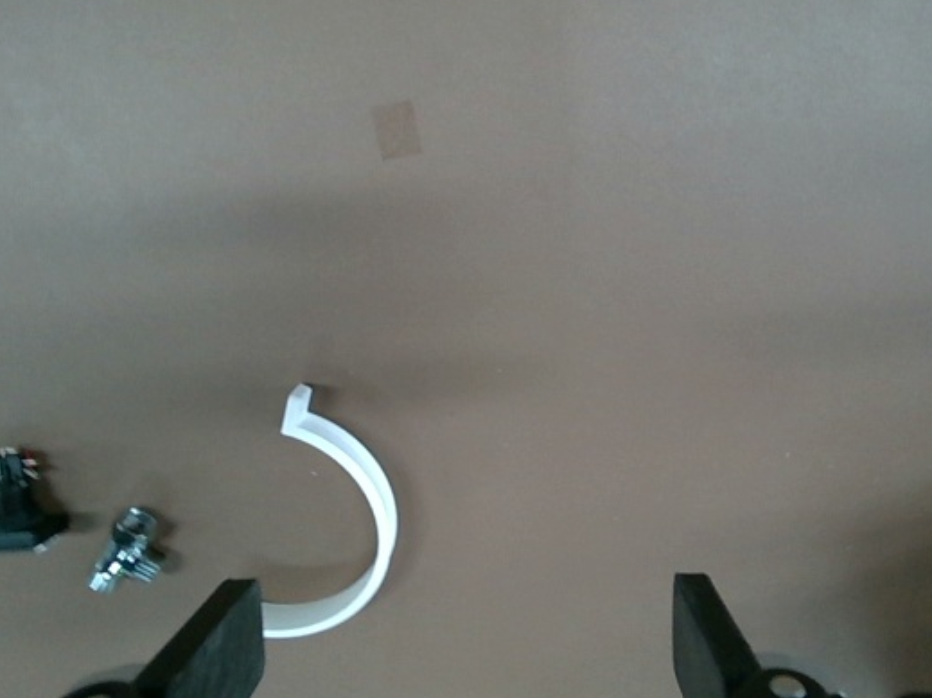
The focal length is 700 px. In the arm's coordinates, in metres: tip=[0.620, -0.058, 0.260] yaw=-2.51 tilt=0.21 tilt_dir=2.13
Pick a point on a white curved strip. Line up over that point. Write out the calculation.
White curved strip: at (300, 618)
Spot straight below the gripper: (503, 307)
Gap right in the picture ≈ -0.140 m
Gap up in the picture ≈ -0.208 m
Picture right, in the arm's axes = (cos(yaw), sin(yaw)) = (cos(-2.51), sin(-2.51)) = (-0.807, -0.590)
Picture up, in the arm's axes = (-sin(yaw), cos(yaw)) = (0.590, -0.807)
Move = gap right · picture right + gap up · picture up = -0.140 · (-0.807, -0.590) + (-0.208) · (0.590, -0.807) = (-0.010, 0.250) m
New position = tip + move = (0.620, -0.058) + (-0.010, 0.250) = (0.610, 0.192) m
Distance to move = √((-0.010)² + 0.250²) = 0.250 m
Lined up to begin with (within 0.02 m)? 0.250 ≥ 0.02, so no
